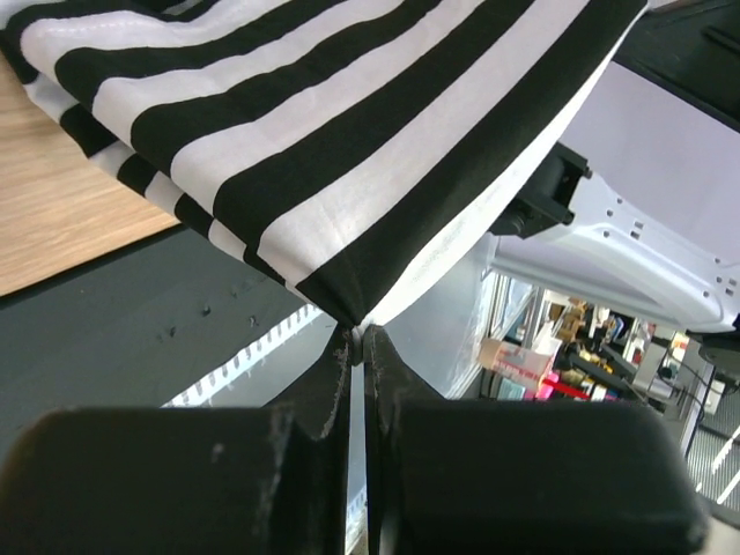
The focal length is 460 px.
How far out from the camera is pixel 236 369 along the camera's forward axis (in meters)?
0.33

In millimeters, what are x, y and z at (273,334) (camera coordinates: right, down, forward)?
(-77, 43, 357)

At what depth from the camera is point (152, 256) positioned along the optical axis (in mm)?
247

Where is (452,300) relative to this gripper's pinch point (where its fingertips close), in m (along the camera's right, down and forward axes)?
(0.125, 0.012, 0.527)

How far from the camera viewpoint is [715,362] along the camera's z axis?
0.44 meters

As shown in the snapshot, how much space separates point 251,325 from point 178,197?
17.9 centimetres

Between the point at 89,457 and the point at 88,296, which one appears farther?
the point at 88,296

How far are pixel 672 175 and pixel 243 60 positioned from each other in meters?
0.63

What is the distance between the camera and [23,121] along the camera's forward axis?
18.2 cm

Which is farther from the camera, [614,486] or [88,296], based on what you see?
[88,296]

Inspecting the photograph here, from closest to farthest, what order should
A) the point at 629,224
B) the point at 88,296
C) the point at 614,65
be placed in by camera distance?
1. the point at 88,296
2. the point at 629,224
3. the point at 614,65

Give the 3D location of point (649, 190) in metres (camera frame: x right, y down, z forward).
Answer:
(0.388, -0.125, 0.627)

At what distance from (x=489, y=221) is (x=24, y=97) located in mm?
190

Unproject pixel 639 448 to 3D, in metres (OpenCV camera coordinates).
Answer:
(0.019, 0.012, 0.032)

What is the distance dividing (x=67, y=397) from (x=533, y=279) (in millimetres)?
678

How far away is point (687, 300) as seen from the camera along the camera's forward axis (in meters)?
0.40

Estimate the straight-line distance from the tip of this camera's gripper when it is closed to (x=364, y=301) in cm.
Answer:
1.7

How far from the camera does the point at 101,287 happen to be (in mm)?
228

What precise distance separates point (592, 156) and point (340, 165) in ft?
2.07

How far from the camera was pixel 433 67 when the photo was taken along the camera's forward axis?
0.577ft

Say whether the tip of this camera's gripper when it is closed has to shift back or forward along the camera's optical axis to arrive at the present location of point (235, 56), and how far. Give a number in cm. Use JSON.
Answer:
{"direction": "forward", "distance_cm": 2.5}

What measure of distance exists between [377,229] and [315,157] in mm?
32

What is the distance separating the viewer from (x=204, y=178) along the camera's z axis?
5.59 inches

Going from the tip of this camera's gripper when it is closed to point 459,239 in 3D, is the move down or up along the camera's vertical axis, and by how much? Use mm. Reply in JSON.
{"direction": "up", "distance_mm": 32}

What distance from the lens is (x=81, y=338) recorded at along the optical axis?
0.23 m

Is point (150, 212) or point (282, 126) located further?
point (150, 212)

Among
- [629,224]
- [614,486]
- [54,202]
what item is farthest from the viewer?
[629,224]
